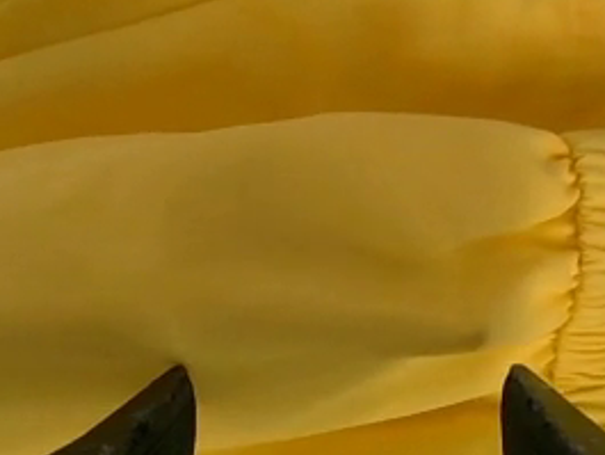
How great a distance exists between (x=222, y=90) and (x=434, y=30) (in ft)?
0.14

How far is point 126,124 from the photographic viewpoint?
0.17m

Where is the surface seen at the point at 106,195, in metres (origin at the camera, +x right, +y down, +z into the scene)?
(-0.031, -0.005, 0.144)

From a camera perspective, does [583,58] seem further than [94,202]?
Yes

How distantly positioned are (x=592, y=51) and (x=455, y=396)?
0.08 m

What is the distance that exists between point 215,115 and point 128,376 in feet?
0.18

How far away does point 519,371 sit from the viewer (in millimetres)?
138

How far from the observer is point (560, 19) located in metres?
0.18

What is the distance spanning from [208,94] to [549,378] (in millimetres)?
85

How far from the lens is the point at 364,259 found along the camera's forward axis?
14.8 cm

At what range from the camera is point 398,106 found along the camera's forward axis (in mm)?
180

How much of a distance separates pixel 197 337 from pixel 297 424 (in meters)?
0.02

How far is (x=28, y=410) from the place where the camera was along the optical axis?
0.484 feet

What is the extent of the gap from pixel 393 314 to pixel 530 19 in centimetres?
7.3

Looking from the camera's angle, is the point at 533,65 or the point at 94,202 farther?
the point at 533,65

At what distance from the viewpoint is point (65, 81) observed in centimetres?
16.9

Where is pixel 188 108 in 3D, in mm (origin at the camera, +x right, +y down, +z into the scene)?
(-22, -23, 174)

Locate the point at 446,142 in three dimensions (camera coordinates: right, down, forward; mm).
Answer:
(24, -14, 149)

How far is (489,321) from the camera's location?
0.498ft

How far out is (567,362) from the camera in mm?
164
